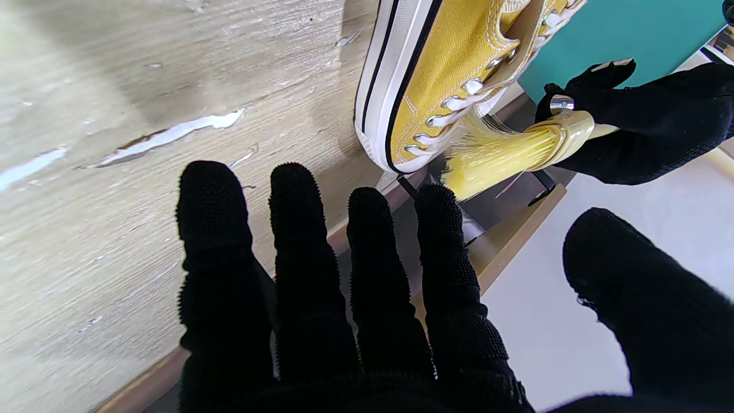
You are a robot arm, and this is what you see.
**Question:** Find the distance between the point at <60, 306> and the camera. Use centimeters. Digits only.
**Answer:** 16.4

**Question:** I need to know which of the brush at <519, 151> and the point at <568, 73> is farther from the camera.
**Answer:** point at <568, 73>

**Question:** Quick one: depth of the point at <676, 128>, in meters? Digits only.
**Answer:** 0.197

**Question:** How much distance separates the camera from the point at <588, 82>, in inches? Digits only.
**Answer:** 9.2

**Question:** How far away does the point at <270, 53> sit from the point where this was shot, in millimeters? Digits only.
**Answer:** 132

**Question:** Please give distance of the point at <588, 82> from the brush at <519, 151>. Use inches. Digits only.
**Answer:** 3.7

